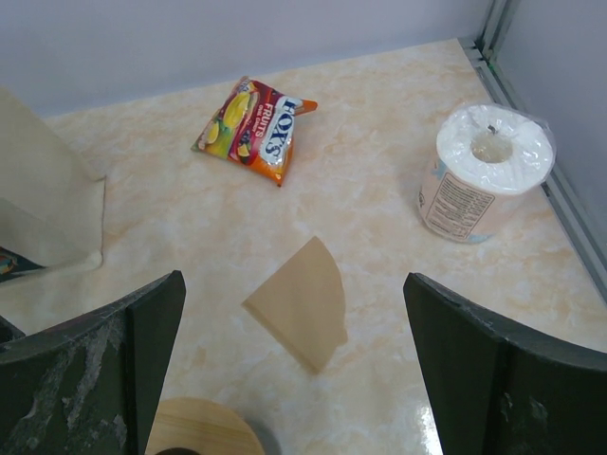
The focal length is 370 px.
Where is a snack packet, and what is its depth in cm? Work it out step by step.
Location: (249, 132)
Edge pixels: (239, 163), (270, 87)
Span in the image = √((270 − 239)² + (163 − 87)²) = 82 px
Actual span ≈ 10.5 cm
Distance = focal length × actual span / span in the image = 370 × 10.5 / 82 = 47.4 cm
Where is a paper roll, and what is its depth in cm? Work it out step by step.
Location: (494, 152)
Edge pixels: (451, 238), (514, 111)
Span in the image = √((514 − 451)² + (238 − 111)²) = 142 px
Actual span ≈ 14.4 cm
Distance = focal length × actual span / span in the image = 370 × 14.4 / 142 = 37.5 cm
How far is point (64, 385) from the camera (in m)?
0.073
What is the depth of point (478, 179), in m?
0.338
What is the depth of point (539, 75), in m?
0.519
